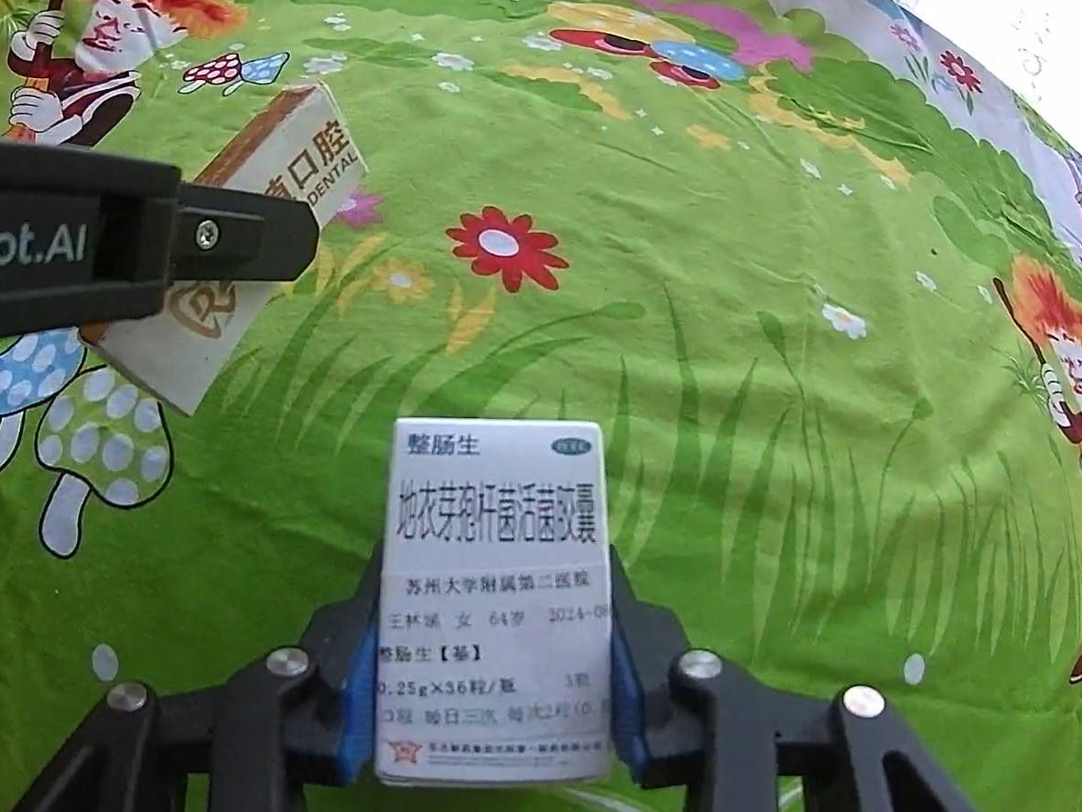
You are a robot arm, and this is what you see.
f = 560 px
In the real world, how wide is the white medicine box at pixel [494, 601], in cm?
roughly 4.0 cm

